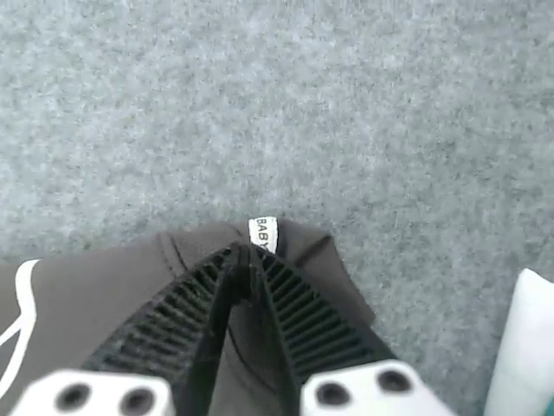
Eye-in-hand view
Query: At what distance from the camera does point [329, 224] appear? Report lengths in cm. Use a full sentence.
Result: The distance from the camera to point [329, 224] is 15.5 cm.
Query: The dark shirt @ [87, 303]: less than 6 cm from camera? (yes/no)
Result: no
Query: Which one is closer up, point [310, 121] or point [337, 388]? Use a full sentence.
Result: Checking point [310, 121] against point [337, 388], the one with less depth is point [337, 388].
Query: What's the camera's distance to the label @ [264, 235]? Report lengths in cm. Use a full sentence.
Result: In this image, the depth of the label @ [264, 235] is roughly 14.2 cm.
